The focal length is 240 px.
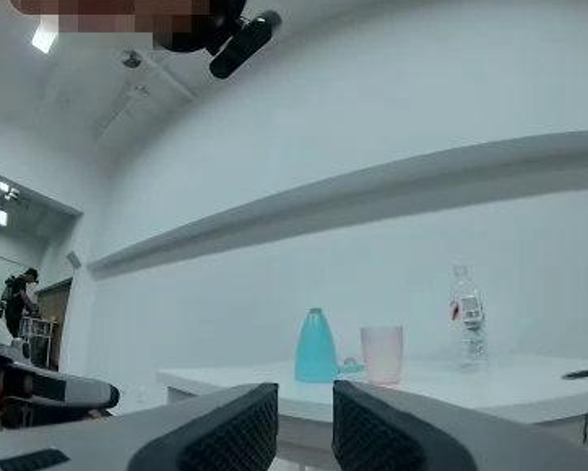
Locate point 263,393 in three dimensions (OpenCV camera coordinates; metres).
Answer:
(-0.013, 0.067, 0.092)

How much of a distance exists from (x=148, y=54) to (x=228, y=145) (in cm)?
157.9

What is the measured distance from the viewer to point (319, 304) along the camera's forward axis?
3.317 feet

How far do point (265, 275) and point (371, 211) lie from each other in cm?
59.6

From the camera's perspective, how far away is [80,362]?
6.800ft

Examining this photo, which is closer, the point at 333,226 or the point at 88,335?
the point at 333,226

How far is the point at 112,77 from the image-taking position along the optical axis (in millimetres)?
2262

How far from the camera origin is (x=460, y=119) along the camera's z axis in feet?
2.692

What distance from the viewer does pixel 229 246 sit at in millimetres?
1439

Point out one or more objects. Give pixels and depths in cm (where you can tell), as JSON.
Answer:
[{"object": "cup", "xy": [382, 354], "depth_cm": 36.0}, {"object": "container", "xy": [314, 346], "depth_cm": 41.8}, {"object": "clear water bottle", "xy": [465, 322]}]

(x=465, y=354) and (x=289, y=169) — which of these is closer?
(x=465, y=354)

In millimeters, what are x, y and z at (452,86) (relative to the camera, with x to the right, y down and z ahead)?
(682, -669, 892)

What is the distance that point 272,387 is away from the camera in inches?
3.83

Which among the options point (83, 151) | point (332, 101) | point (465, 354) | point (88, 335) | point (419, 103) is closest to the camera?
point (465, 354)

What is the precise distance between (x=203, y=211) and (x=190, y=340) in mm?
774

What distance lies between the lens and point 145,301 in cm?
175.1

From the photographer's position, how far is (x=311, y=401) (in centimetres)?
26.8

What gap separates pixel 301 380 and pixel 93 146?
411.5cm
